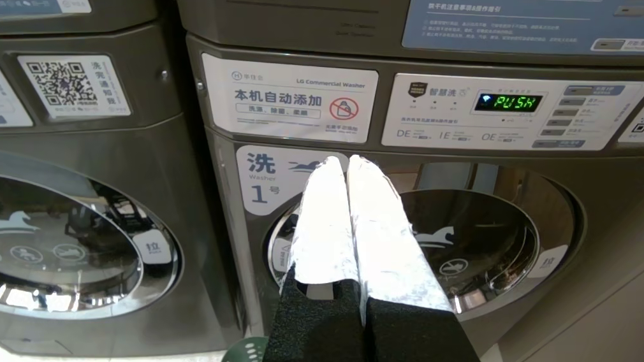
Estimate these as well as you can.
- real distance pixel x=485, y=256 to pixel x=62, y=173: 29.0 in
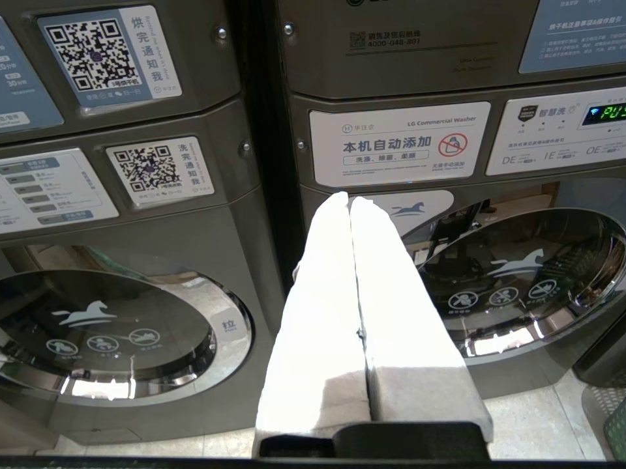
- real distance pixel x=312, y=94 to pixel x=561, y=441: 46.6 in
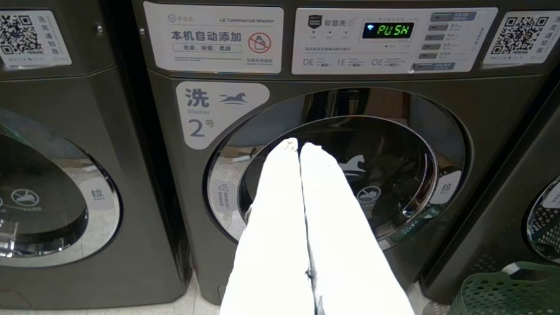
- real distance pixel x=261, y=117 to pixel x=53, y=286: 33.4 in
